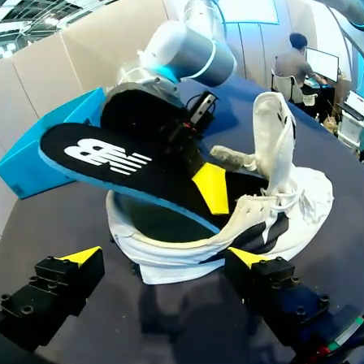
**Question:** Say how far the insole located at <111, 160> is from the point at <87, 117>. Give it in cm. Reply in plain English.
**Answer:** Taking depth into account, the insole located at <111, 160> and the point at <87, 117> are 38.2 centimetres apart.

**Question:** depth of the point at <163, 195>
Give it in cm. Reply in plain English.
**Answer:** The camera sees the point at <163, 195> at a depth of 10.4 centimetres.

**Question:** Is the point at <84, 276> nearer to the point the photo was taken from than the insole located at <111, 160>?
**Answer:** Yes

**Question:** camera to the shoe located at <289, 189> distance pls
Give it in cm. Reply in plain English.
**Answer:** Relative to the camera, the shoe located at <289, 189> sits at a depth of 13.6 centimetres.

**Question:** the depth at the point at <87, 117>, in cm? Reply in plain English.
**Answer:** The distance between the lens and the point at <87, 117> is 38.2 centimetres.

